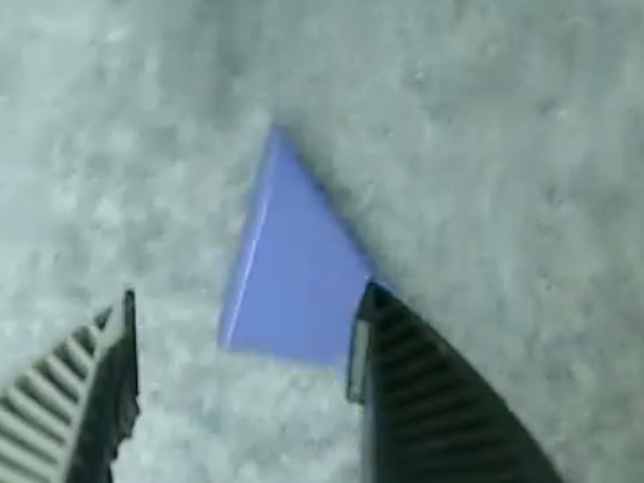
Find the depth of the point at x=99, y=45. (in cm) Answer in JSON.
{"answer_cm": 13.9}
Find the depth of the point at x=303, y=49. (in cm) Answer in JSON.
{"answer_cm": 14.2}
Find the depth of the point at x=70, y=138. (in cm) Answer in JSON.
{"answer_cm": 14.8}
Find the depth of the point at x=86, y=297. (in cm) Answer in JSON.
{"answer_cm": 16.6}
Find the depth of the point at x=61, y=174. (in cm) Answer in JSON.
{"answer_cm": 15.2}
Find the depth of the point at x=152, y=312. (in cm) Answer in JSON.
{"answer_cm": 16.8}
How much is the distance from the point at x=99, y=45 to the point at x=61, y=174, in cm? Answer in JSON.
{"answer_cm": 2.8}
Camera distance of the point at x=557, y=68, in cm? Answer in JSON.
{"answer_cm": 14.8}
